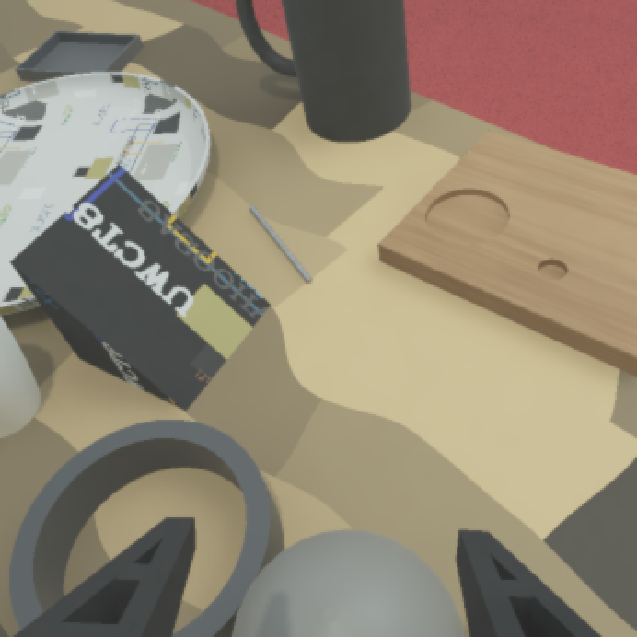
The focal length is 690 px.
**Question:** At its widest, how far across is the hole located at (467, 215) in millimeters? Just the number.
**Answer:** 40

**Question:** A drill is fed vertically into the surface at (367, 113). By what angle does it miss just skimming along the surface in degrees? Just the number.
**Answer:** 0

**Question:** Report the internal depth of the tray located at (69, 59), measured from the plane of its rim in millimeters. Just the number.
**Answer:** 8

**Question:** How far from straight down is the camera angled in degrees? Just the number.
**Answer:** 41

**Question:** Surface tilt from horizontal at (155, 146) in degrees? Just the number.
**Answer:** 0

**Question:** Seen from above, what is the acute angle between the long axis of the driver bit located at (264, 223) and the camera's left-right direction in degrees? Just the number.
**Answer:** 61

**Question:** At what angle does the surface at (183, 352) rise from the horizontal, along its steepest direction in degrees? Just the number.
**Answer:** 44

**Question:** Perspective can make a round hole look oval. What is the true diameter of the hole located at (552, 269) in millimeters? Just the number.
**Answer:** 13

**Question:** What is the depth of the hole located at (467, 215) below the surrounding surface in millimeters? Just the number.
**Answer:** 4

